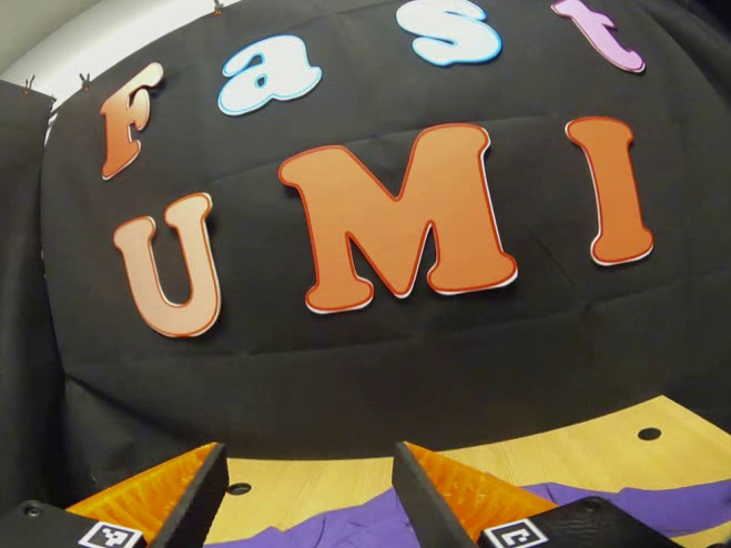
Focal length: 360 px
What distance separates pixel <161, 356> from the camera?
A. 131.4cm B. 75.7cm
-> B.
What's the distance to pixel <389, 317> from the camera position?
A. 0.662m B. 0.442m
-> A.
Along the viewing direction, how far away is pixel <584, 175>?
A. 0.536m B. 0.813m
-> A.
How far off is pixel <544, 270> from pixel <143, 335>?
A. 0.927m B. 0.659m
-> A.
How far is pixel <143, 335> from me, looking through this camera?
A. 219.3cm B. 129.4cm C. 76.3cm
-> C.
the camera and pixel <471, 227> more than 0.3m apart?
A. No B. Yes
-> B.
